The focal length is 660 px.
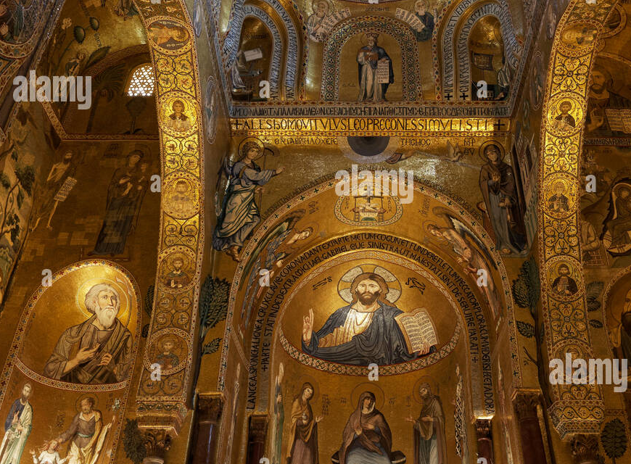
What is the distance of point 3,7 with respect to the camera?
5.01m

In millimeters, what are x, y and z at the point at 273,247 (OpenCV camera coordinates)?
(-791, 294, 12747)

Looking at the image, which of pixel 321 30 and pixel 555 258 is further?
pixel 321 30

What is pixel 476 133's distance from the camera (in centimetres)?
1282

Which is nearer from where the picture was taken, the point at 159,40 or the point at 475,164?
the point at 159,40

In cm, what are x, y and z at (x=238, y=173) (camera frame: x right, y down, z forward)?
(-144, -111, 1277)

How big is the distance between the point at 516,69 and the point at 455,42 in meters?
2.12

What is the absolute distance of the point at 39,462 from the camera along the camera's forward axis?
11351 mm

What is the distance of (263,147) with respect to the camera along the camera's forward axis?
13.2m

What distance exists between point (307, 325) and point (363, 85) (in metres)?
5.14

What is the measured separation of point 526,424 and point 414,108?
615 centimetres

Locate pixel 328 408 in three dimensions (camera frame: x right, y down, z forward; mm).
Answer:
(284, 3545, 13441)

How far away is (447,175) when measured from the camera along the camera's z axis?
12.5 m

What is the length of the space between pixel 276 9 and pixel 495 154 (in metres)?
5.62

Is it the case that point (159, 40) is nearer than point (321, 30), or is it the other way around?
point (159, 40)

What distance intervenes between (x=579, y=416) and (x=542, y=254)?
8.54ft

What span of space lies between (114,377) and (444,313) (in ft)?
21.1

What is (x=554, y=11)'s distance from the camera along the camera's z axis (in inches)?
387

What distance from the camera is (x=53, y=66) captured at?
1308 centimetres

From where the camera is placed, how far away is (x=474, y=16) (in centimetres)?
1375

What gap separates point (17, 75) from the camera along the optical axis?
17.1ft
